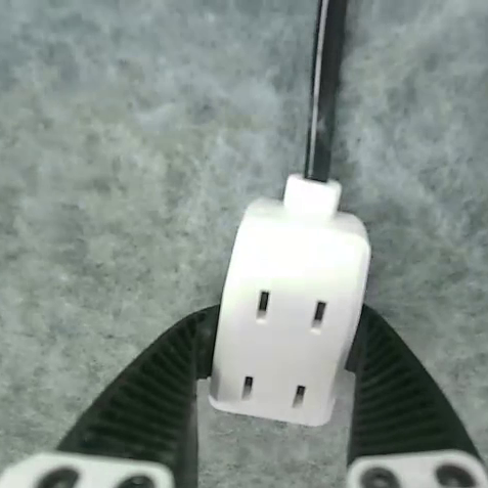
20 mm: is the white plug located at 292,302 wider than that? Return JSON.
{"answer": true}
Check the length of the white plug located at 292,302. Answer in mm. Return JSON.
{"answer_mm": 58}
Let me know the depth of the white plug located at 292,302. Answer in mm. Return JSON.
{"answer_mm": 99}
